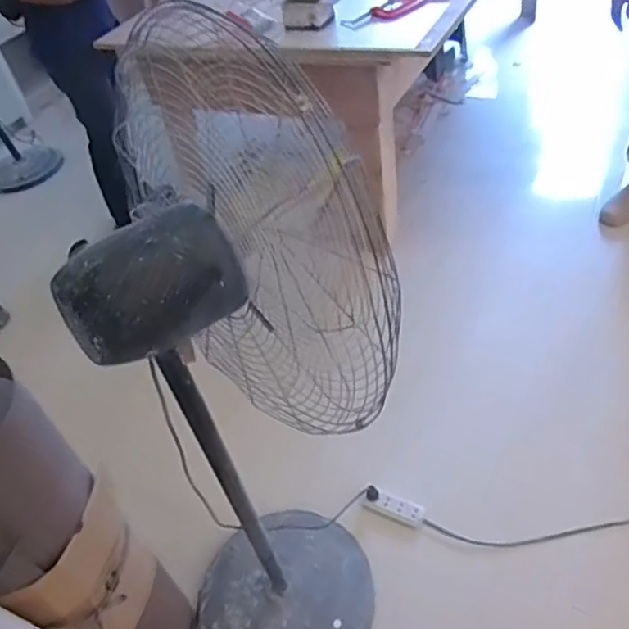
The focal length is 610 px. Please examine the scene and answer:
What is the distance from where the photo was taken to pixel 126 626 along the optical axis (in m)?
1.159

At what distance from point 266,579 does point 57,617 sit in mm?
534

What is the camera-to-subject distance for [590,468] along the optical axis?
153.7 cm

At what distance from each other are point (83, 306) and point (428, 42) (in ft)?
4.611

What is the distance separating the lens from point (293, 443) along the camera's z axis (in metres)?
1.566

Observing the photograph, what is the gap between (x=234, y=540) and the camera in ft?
4.945

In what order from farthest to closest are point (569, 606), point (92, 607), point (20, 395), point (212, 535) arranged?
point (212, 535)
point (569, 606)
point (92, 607)
point (20, 395)

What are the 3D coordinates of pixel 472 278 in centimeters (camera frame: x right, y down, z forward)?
(57.8, -13.1, 225.1)

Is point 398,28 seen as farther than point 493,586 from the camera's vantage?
Yes

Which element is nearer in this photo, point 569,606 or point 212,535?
point 569,606

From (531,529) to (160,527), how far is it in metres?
0.879

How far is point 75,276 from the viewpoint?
2.129 ft

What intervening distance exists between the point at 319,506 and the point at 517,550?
1.615 ft

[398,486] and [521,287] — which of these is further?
[521,287]

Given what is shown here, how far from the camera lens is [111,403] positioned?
1.939 metres

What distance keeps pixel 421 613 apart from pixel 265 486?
46.6 centimetres

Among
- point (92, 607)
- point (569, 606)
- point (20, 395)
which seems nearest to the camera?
point (20, 395)

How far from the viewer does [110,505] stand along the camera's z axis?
105.4 cm

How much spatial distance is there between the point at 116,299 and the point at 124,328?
31 mm

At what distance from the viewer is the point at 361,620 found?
136.4 cm

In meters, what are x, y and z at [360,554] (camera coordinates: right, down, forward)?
(0.109, 0.565, 1.445)

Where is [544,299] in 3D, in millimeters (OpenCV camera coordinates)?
(793, -52, 2120)

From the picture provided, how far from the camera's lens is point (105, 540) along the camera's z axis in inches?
41.26
